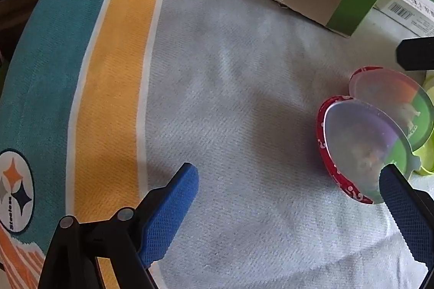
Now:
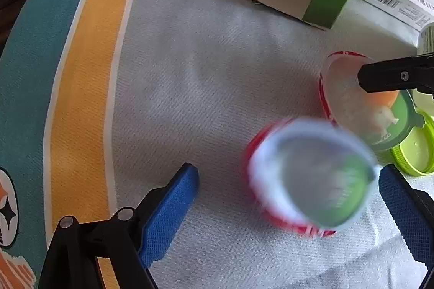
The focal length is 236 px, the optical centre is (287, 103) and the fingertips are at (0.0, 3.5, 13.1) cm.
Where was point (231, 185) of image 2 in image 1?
[262, 174]
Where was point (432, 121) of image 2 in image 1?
out of view
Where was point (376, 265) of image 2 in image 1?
[387, 254]
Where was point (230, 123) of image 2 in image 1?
[262, 117]
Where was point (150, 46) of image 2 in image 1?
[183, 40]
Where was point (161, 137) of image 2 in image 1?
[196, 127]
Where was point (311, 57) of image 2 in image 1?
[334, 61]
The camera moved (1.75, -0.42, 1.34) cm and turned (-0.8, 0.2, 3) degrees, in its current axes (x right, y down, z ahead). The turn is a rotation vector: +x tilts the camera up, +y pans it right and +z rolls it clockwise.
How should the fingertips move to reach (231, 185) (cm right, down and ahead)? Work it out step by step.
In image 1: (262, 174)
Lens distortion: too large to triangulate
Estimated depth ≈ 11.9 cm
Right of the camera ≈ -3.0 cm
Down from the camera ≈ 4.4 cm
Offset = (right, down, depth) - fingertips = (-3.0, 4.4, 11.9) - (0.0, 3.5, 13.1) = (-3.0, 0.9, -1.2) cm
Between the fingers? maybe
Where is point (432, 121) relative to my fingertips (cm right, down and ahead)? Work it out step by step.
In image 1: out of view, so can't triangulate
Estimated depth ≈ 17.6 cm
Right of the camera ≈ 12.5 cm
Down from the camera ≈ 1.6 cm
Offset = (right, down, depth) - fingertips = (12.5, 1.6, 17.6) - (0.0, 3.5, 13.1) = (12.5, -1.9, 4.5) cm
Between the fingers? no
